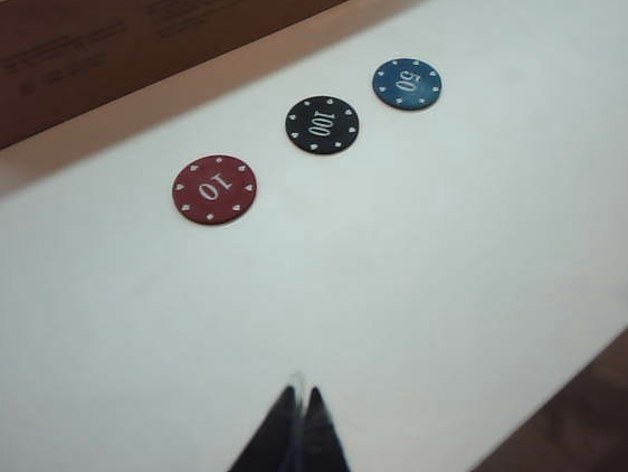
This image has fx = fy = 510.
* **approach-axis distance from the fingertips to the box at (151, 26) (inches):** 8
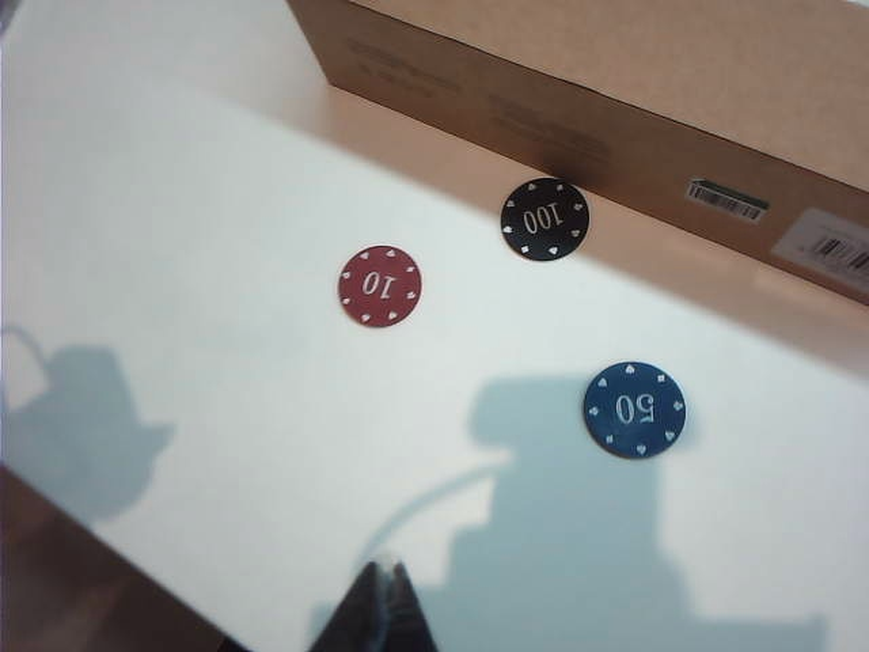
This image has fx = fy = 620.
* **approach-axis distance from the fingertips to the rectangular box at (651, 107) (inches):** 6
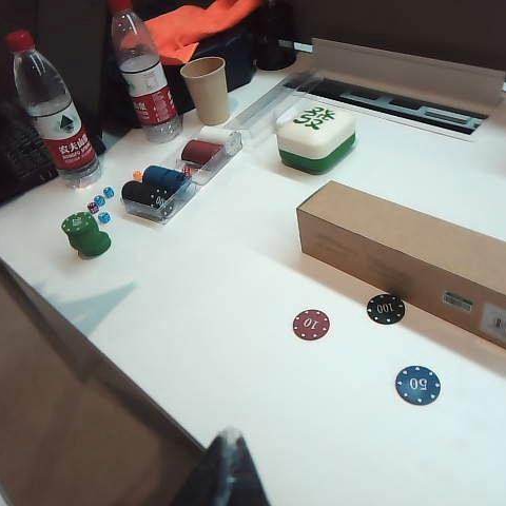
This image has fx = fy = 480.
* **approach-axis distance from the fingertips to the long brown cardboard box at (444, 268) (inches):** 12
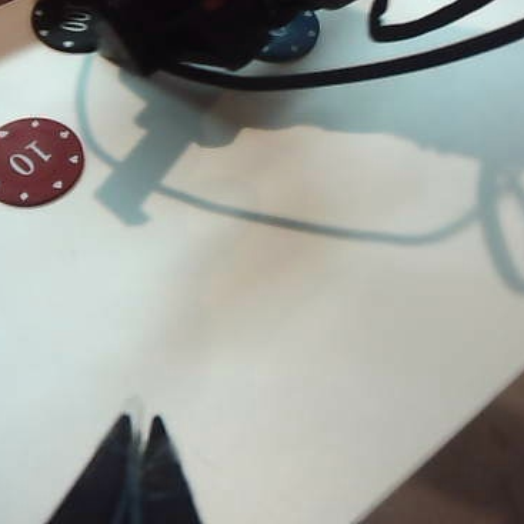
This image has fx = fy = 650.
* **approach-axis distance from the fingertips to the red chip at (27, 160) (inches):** 6
